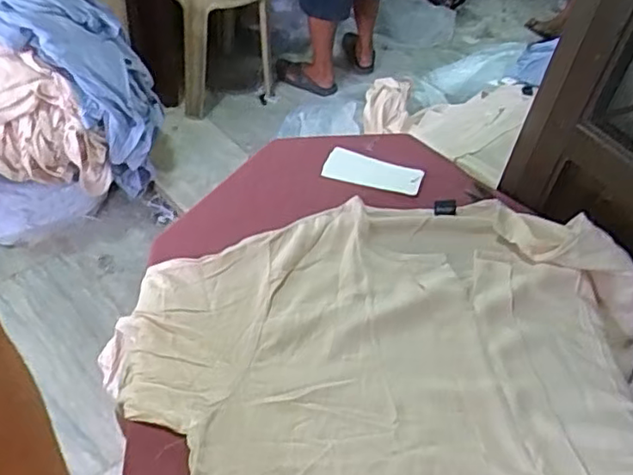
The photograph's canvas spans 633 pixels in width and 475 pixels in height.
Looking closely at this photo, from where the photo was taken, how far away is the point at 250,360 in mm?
591

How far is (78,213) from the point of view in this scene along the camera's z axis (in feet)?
5.59

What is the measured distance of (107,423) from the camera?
53.66 inches

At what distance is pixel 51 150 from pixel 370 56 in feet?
4.57

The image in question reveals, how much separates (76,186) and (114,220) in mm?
140

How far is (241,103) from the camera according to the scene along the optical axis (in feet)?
6.90

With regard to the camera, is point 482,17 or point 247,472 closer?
point 247,472

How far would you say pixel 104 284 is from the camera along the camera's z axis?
1.63m

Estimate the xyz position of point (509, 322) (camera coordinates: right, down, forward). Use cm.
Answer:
(19.4, 8.5, 62.5)

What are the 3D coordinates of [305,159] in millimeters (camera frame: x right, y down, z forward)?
(-14, -98, 782)

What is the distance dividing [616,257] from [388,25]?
1785 mm

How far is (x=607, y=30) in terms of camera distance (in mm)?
574

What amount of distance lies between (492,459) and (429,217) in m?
0.28

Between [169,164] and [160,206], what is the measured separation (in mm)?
196

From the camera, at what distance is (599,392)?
58.0 cm

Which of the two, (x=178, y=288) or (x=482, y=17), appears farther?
(x=482, y=17)

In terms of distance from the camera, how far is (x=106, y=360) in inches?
28.33

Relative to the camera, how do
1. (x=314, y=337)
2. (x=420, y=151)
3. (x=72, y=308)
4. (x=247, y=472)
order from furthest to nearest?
1. (x=72, y=308)
2. (x=420, y=151)
3. (x=314, y=337)
4. (x=247, y=472)

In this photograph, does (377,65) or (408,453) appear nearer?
(408,453)

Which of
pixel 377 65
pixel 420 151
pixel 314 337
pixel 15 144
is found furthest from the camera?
pixel 377 65

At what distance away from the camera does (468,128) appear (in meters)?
1.35

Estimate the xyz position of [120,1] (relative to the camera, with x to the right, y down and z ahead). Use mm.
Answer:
(-585, -706, 1861)

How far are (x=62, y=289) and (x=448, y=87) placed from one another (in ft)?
3.71
